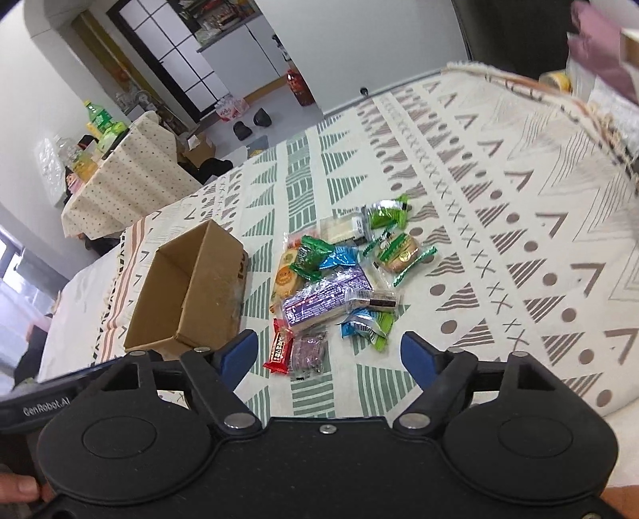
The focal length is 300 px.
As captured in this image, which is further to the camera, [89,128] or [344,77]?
[344,77]

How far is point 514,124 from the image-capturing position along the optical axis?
0.362 metres

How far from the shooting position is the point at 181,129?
2895 mm

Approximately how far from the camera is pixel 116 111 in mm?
1386

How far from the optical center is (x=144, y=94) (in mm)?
2387

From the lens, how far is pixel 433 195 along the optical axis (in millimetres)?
391

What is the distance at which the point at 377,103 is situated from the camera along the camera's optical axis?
1.918ft

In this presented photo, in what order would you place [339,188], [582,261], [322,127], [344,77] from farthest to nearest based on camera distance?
1. [344,77]
2. [322,127]
3. [339,188]
4. [582,261]

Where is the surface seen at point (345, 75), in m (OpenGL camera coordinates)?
(0.096, 1.010, -1.377)

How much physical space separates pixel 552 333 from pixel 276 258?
15.29 inches

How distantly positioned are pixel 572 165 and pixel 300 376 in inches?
17.20

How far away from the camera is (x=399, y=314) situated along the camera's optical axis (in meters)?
0.316

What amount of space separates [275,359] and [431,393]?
29.7 cm

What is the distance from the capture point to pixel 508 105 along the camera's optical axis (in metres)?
0.379

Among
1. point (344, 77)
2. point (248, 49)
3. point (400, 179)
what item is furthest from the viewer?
point (248, 49)

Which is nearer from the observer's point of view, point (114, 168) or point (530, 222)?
point (530, 222)

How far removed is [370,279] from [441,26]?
1.583 m

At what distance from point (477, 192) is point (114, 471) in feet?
1.378

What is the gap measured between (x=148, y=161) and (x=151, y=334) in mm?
781

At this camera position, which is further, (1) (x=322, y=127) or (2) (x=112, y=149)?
(2) (x=112, y=149)

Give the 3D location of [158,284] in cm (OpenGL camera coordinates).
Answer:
(-29.5, -3.9, -45.8)

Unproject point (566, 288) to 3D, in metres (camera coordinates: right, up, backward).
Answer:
(0.242, -0.026, -0.229)

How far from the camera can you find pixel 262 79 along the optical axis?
7.695 feet
